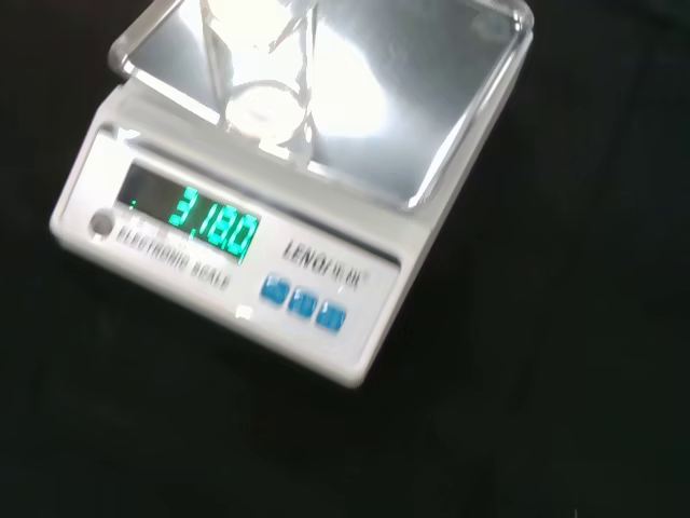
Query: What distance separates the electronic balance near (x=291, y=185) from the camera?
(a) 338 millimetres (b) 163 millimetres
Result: a
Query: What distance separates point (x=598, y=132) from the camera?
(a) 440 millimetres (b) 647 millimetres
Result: a
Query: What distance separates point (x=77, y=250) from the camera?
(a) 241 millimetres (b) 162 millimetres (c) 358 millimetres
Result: c
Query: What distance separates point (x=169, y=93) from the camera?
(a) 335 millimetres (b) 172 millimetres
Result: a
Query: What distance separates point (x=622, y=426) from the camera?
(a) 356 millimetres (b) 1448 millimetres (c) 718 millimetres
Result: a
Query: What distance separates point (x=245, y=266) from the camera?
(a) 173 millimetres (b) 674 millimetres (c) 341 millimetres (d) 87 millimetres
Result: c
